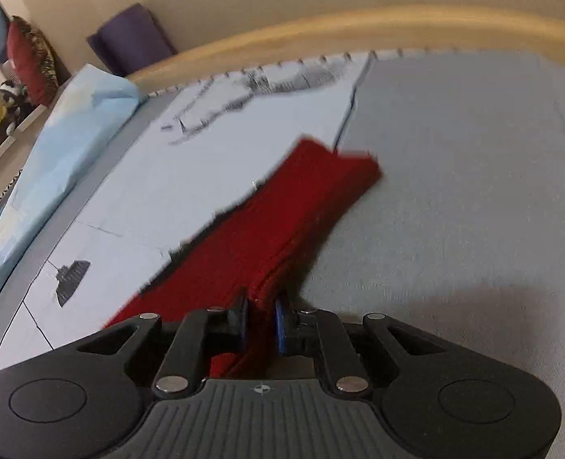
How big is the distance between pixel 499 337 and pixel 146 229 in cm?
27.8

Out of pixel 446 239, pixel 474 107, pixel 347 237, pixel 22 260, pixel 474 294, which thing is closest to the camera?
pixel 474 294

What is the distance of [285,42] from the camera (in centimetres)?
34.4

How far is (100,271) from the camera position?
9.89 inches

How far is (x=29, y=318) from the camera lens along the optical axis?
25.7cm

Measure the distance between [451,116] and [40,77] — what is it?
3.956 ft

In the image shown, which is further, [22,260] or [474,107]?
[22,260]

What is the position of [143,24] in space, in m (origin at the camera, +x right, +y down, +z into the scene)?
(-0.440, -0.668, 0.749)

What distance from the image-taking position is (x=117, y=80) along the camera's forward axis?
18.67 inches

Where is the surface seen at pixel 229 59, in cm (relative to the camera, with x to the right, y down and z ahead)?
(-7.7, -25.6, 40.3)

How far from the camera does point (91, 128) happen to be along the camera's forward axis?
45.5 cm

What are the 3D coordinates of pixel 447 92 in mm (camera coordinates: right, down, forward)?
(151, -122, 227)

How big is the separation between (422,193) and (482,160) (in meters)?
0.06

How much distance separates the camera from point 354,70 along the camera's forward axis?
0.980 feet

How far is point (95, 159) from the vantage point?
0.44m

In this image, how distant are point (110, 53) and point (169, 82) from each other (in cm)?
52.1

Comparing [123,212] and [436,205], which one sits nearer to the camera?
[436,205]

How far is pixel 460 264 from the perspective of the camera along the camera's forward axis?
5.62 inches

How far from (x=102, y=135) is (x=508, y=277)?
0.57 meters

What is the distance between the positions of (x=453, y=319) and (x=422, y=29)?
301 mm

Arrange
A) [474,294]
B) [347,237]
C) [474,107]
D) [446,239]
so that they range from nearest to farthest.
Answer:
1. [474,294]
2. [446,239]
3. [347,237]
4. [474,107]

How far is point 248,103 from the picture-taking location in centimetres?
33.1

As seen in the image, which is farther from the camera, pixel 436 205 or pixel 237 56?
pixel 237 56
